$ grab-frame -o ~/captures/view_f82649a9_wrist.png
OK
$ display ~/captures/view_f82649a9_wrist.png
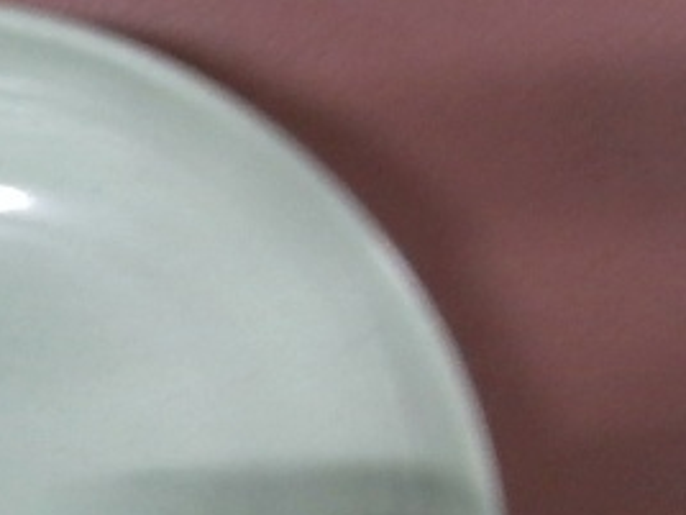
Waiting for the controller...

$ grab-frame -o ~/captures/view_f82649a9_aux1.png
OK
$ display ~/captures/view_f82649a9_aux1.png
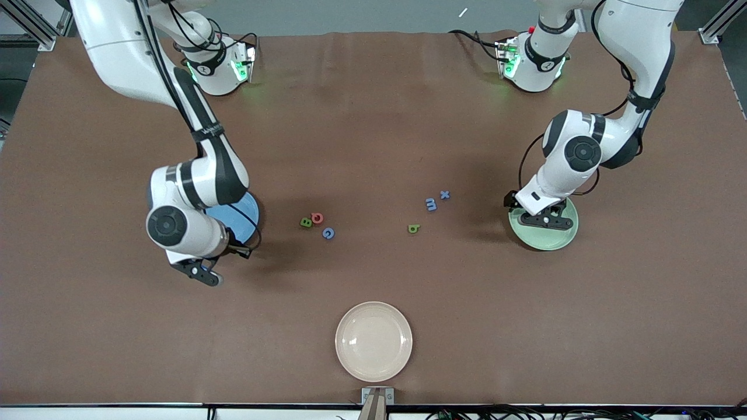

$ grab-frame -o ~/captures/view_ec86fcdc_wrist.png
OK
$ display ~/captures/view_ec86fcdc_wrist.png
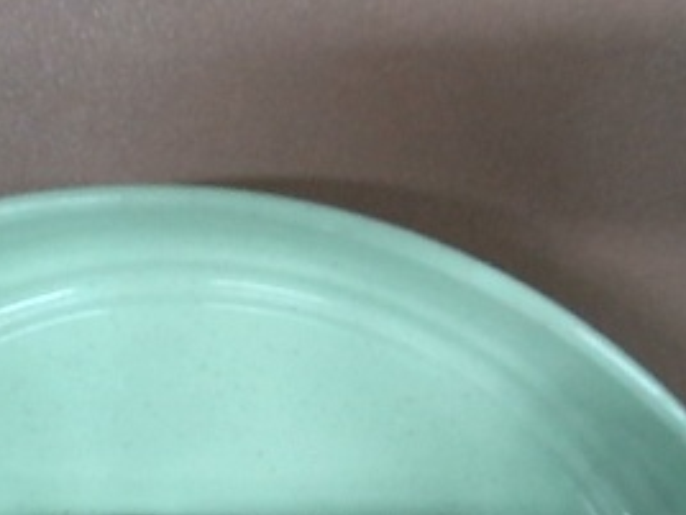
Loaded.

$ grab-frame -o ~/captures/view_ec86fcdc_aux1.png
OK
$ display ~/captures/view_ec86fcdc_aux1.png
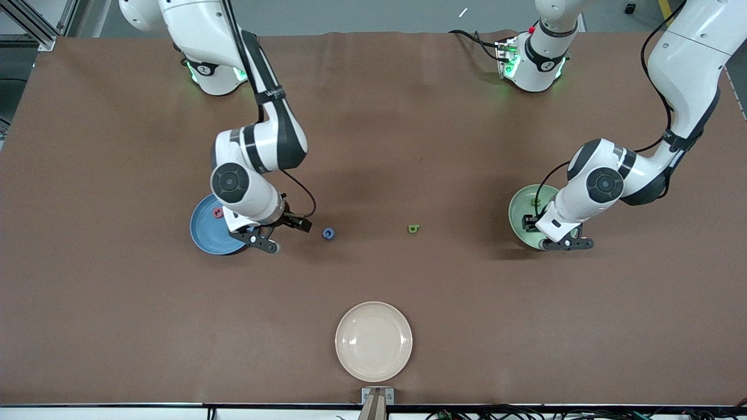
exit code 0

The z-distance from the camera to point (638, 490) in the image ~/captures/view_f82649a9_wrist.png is 191 millimeters.
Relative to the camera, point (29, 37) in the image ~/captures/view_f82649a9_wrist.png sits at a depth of 162 millimeters.
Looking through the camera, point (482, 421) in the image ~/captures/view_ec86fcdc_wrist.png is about 155 millimeters away.
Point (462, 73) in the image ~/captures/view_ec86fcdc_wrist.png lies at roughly 151 millimeters from the camera.
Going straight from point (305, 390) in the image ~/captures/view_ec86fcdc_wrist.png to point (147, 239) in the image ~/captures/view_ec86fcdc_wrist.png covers 35 millimeters.
